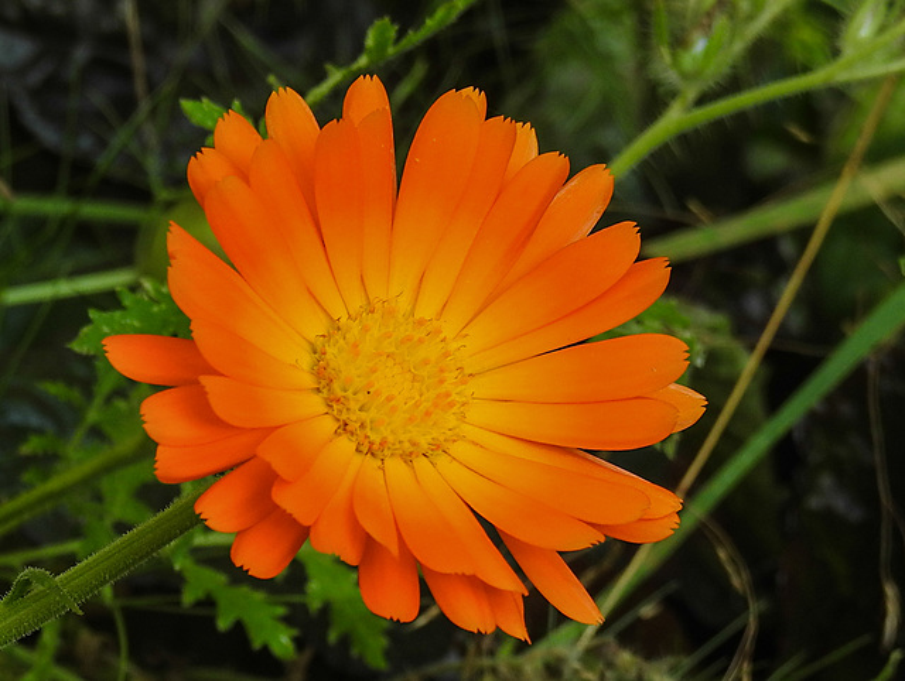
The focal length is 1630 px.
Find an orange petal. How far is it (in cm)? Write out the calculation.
Pixel: (431, 185)
Opposite edges: (396, 294), (461, 92)
Size in pixels = √((461 - 396)² + (294 - 92)²) = 212 px
Actual size ≈ 1.9 cm
Depth = focal length · actual size / size in pixels = 1630 · 1.9 / 212 = 14.6 cm
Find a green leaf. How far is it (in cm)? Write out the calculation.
Pixel: (344, 608)
Opposite edges: (306, 547), (385, 667)
Size in pixels = √((385 - 306)² + (667 - 547)²) = 144 px
Actual size ≈ 1.5 cm
Depth = focal length · actual size / size in pixels = 1630 · 1.5 / 144 = 17.0 cm
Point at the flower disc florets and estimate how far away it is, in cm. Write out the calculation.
Pixel: (392, 382)
Opposite edges: (335, 324), (451, 442)
Size in pixels = √((451 - 335)² + (442 - 324)²) = 165 px
Actual size ≈ 1.6 cm
Depth = focal length · actual size / size in pixels = 1630 · 1.6 / 165 = 15.8 cm
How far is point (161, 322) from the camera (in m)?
0.155
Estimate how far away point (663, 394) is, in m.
0.145
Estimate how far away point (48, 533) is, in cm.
20.5
